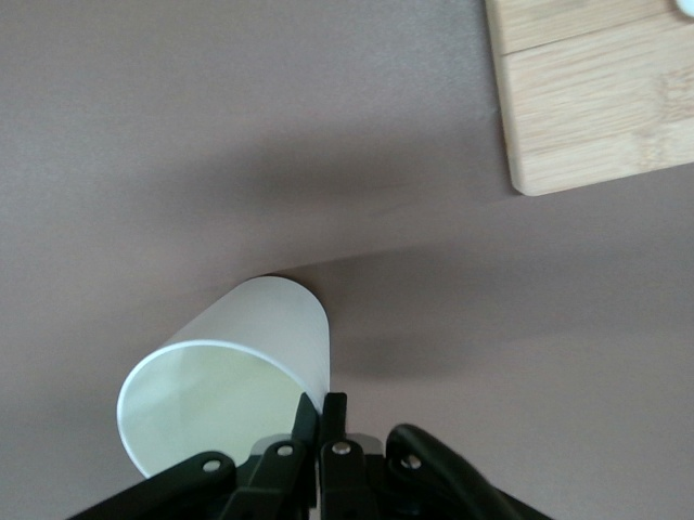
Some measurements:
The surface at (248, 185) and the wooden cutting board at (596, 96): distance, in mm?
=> 149 millimeters.
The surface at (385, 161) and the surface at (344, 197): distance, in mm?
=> 25 millimeters.
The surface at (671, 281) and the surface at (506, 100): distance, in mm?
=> 117 millimeters.
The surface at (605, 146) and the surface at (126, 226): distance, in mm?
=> 220 millimeters.
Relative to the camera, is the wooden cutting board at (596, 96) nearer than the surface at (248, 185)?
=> Yep.
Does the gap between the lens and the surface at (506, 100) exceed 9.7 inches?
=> Nope.
